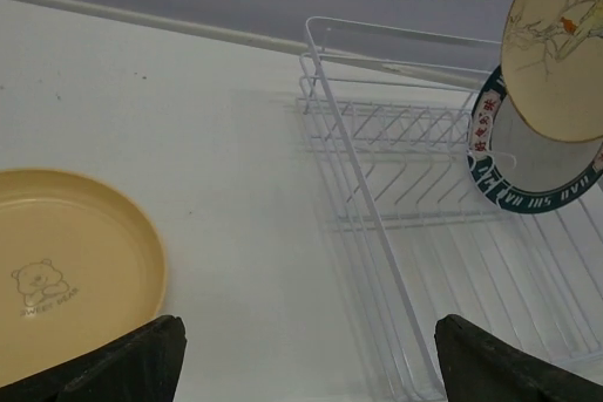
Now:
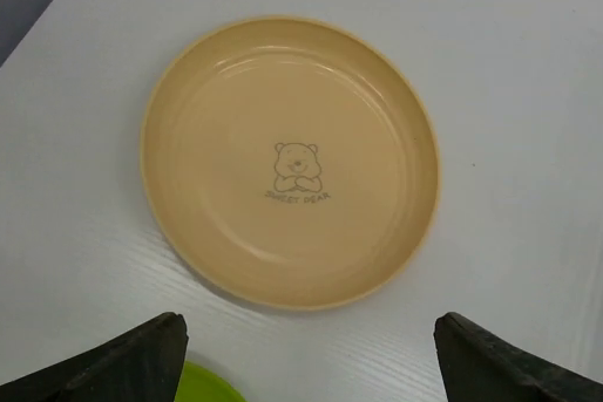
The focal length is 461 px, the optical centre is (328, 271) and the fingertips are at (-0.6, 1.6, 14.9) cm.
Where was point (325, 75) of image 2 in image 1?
[30, 206]
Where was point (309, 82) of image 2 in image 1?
[19, 216]
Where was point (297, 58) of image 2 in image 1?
out of view
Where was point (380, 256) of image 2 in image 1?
[141, 311]
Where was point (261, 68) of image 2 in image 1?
out of view
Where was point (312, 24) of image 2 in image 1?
[3, 172]
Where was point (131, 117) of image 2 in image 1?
out of view
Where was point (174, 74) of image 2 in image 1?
out of view
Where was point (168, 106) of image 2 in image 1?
out of view
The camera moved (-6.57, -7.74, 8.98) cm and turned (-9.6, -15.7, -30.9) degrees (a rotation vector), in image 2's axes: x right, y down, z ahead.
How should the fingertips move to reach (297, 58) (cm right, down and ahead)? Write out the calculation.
Match in image 1: out of view, so can't triangulate
Depth ≈ 32.0 cm
Right of the camera ≈ -2.2 cm
Down from the camera ≈ -15.0 cm
Offset = (right, down, depth) − fingertips = (-2.2, -15.0, 32.0) − (-0.6, 1.6, 14.9) = (-1.6, -16.6, 17.1) cm
Is that point where the fingertips would close? no
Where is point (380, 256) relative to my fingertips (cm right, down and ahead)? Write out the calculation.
Match in image 1: (141, 311)
Lens distortion: small
With the camera's turn undone = (141, 311) rotated by (9.6, 15.7, 30.9) degrees = (295, 173)
Disparity in x = 295 − 380 = -85 px
Pixels from centre = 295 − 328 = -33 px
Depth = (focal length × move right − pixels from centre × move ahead) ÷ disparity = (461 × (-6.57) − (-33) × 8.98) ÷ (-85) = (-3028.77 − (-296.34)) ÷ (-85) = -2732.43 ÷ (-85) = 32.1 cm
Right of the camera = (x − centre x) × depth ÷ focal length = (380 − 328) × 32.1 ÷ 461 = 3.6 cm
Down from the camera = (y − centre y) × depth ÷ focal length = (256 − 271) × 32.1 ÷ 461 = -1.0 cm
Offset = (right, down, depth) − fingertips = (3.6, -1.0, 32.1) − (-0.6, 1.6, 14.9) = (4.2, -2.6, 17.2) cm
Is that point where the fingertips would close? no
